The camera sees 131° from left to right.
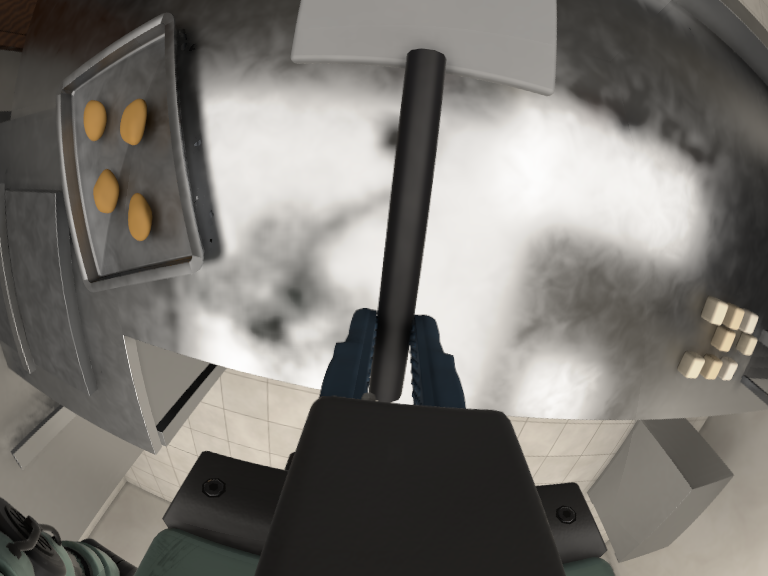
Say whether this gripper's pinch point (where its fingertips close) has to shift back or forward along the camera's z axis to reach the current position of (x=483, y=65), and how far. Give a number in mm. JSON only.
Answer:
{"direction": "back", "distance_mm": 40}

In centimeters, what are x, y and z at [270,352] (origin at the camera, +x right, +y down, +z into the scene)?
(-20.9, 11.9, 58.6)

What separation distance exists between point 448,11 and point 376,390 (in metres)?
0.193

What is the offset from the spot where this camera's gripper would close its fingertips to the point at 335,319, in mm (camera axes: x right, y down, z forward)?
(-86, 33, 389)

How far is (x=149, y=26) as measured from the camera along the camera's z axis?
1.156 ft

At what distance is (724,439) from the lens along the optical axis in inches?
59.53

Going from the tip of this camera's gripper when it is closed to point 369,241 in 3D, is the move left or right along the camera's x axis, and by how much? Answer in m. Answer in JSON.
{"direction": "left", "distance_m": 0.027}

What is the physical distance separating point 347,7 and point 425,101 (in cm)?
6.6

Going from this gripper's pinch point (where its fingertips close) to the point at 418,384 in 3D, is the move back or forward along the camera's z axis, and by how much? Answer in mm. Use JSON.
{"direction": "back", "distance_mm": 51}

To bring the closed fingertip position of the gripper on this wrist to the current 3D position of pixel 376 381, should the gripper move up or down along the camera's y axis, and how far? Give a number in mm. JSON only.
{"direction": "down", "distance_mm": 28}

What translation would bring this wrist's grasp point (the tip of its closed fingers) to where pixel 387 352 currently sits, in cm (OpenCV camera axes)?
(-0.3, 1.1, -0.9)

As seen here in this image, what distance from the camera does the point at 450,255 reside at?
51.3 cm

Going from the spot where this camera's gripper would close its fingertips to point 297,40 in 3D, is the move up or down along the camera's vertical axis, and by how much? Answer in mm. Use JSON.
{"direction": "up", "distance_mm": 138}

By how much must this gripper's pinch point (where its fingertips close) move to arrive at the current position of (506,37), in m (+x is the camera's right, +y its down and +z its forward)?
(0.054, -0.139, -0.046)

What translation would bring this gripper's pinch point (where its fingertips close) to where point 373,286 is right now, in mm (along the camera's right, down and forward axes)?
(-22, -22, 367)

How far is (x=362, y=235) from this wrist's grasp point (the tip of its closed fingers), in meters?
0.357

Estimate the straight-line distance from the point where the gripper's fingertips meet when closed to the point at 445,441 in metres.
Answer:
0.126

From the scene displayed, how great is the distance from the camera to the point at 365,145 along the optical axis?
463mm

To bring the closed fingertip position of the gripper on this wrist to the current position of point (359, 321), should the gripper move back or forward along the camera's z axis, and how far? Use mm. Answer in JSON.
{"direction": "back", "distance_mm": 19}

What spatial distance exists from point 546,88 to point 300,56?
0.119 m
